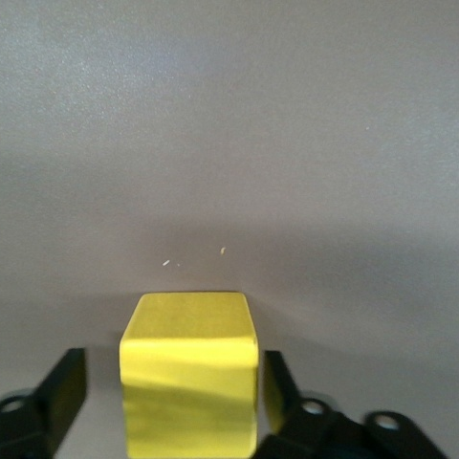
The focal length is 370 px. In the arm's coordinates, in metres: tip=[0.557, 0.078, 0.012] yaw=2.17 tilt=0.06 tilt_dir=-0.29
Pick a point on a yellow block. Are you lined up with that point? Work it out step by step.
Yellow block: pixel (189, 367)
Spot straight below the gripper: (177, 365)
Error right in the picture ≈ 0.008 m
Error up in the picture ≈ 0.019 m
Picture right, in the arm's axes = (cos(yaw), sin(yaw)) = (cos(2.17), sin(2.17)) = (-0.564, 0.826)
Picture up, in the arm's axes = (-sin(yaw), cos(yaw)) = (-0.826, -0.564)
Move = error right × picture right + error up × picture up = 0.008 × (-0.564, 0.826) + 0.019 × (-0.826, -0.564) = (-0.020, -0.004) m
Goal = tip + move = (0.557, 0.078) + (-0.020, -0.004) = (0.537, 0.074) m
Distance to move = √((-0.020)² + (-0.004)²) = 0.02040 m
Lined up (within 0.02 m)? 0.02040 ≥ 0.02, so no
